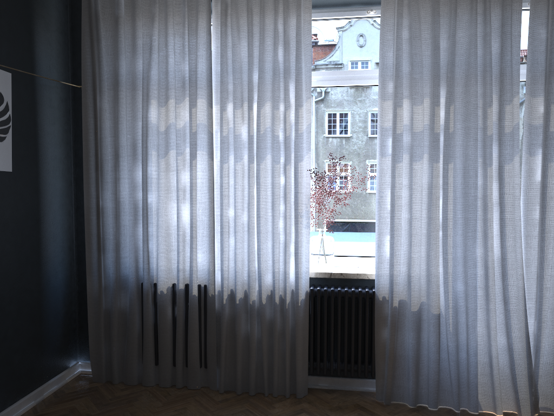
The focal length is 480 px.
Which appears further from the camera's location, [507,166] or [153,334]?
[153,334]

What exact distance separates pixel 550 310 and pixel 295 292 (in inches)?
63.2

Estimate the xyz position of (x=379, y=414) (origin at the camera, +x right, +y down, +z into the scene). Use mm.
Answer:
(645, 1250, 3016)

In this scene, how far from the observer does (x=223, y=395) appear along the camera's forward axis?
3.29 metres

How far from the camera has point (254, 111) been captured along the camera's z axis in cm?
319

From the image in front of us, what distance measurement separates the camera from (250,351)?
10.7 ft

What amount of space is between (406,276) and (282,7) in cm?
193

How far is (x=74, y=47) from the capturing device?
354 centimetres

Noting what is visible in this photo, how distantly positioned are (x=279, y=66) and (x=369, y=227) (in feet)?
4.28

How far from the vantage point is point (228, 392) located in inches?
131

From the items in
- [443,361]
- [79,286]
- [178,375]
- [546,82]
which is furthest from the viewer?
[79,286]

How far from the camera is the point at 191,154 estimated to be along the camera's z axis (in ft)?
10.7

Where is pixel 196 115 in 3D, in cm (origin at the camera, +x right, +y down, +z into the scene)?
(-54, -68, 325)

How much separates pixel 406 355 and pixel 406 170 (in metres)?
1.20

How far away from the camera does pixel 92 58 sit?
333 cm

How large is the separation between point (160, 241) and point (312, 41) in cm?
181

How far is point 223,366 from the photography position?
3293 millimetres

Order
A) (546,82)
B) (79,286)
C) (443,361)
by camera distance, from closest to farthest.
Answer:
(546,82)
(443,361)
(79,286)

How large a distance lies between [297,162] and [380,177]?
547mm

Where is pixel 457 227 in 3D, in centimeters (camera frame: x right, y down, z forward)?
(115, 8, 304)

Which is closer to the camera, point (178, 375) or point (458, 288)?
point (458, 288)

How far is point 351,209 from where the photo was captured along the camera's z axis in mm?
3528

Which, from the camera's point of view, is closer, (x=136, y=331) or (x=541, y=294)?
(x=541, y=294)
